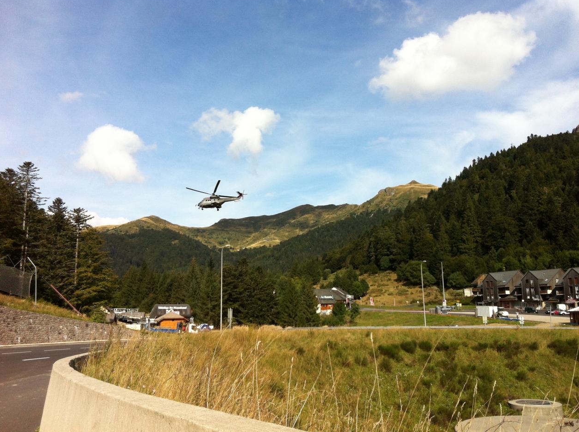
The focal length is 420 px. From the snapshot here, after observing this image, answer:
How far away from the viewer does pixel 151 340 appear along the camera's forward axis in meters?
7.93

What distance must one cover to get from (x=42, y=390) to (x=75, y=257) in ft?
146

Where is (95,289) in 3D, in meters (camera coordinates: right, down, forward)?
(-23.19, 8.75, 50.58)

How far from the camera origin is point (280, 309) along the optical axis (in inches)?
2866

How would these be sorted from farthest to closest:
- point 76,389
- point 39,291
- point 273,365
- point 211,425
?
point 39,291
point 273,365
point 76,389
point 211,425

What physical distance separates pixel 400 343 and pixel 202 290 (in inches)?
2065

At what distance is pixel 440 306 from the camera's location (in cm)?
7871

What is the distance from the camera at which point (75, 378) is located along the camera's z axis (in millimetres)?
4483

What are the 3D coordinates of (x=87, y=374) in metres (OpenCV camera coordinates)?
(-2.72, 2.15, 5.72)

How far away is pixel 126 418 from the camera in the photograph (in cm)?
322

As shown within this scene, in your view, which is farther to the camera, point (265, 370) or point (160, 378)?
point (265, 370)

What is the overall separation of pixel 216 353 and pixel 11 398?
14.2 ft

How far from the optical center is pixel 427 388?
18656 mm

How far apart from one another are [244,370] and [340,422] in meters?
2.47

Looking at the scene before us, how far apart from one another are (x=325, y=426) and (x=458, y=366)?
62.6ft

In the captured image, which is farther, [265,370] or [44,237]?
[44,237]

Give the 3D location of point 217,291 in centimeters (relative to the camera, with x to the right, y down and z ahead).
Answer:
(-1141, 1206, 6763)

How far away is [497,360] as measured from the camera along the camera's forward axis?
834 inches

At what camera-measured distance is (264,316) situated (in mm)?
71482

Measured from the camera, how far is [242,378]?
5720 millimetres

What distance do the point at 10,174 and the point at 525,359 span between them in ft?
215

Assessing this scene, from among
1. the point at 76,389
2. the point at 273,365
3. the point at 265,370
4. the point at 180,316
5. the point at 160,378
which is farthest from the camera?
the point at 180,316

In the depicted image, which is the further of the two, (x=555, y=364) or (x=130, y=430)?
(x=555, y=364)
